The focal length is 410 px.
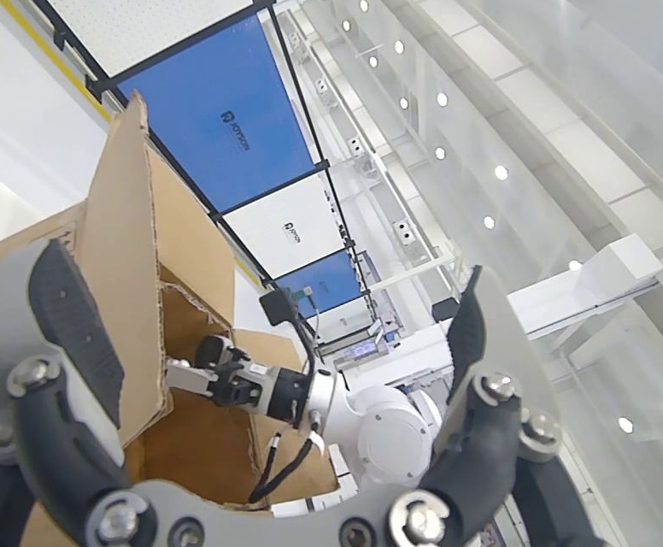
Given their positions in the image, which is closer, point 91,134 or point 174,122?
point 91,134

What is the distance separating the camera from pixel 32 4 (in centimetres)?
171.3

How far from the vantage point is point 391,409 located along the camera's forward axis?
42.7cm

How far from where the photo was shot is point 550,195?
5.822 meters

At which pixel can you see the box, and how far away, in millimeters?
(194, 414), 536 millimeters

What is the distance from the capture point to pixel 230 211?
3277 mm

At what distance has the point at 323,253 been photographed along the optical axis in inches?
164.84

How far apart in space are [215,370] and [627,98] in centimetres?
630.1

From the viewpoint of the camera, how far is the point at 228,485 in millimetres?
497

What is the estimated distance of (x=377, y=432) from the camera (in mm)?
417

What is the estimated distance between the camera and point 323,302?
4855 mm

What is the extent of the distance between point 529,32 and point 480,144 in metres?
1.599

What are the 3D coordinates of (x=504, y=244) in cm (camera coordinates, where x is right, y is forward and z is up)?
(273.3, 689.7, 46.6)

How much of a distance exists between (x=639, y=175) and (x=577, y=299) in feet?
5.651

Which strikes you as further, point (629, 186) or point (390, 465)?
point (629, 186)

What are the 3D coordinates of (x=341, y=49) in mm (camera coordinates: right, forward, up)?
(218, 8000, 4498)

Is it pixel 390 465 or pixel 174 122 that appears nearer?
pixel 390 465

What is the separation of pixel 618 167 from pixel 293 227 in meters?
4.232
